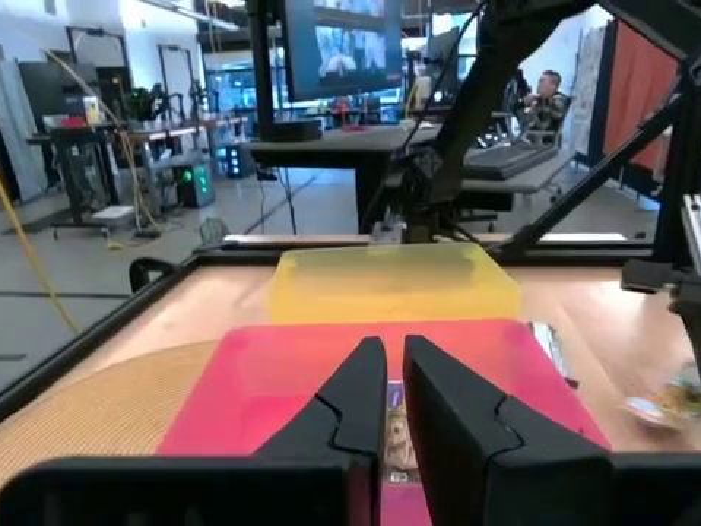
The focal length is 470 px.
The spot at (89, 164) is how far from the camera?
(A) 4.6 meters (B) 9.2 meters
-> A
How far apart are the spot at (491, 366) and the spot at (192, 202) in real space, point to point?
(A) 14.5 meters (B) 4.9 meters (C) 8.5 meters (D) 2.9 meters
-> B
Tell me if the spot at (342, 62) is beyond 0.9 meters from the camera.
(A) Yes (B) No
-> A
i need the depth for the spot at (301, 148)
(A) 1.3 meters (B) 0.8 meters
-> A
Guess how far the spot at (491, 366) is from the lens.
(A) 1.3 meters (B) 0.7 meters (C) 0.4 meters
-> C
What's the camera depth reading for the spot at (184, 67)?
(A) 5.1 meters (B) 11.1 meters (C) 7.5 meters (D) 16.4 meters
-> A
For this image, is the spot at (522, 406) less than 0.1 meters away from the camera?
(A) No (B) Yes
-> B
